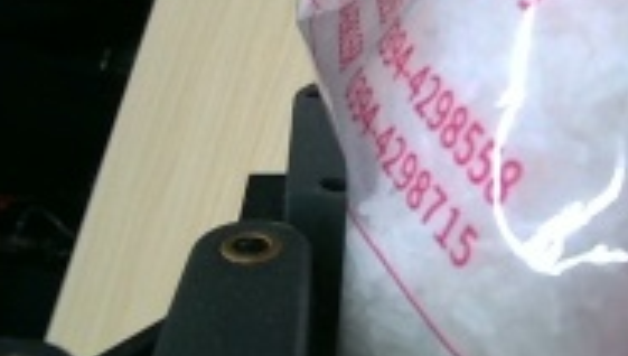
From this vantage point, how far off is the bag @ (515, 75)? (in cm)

The depth is 5.8 cm.

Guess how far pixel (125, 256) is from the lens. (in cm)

That's 46.1 cm.

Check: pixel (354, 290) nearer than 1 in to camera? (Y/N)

N

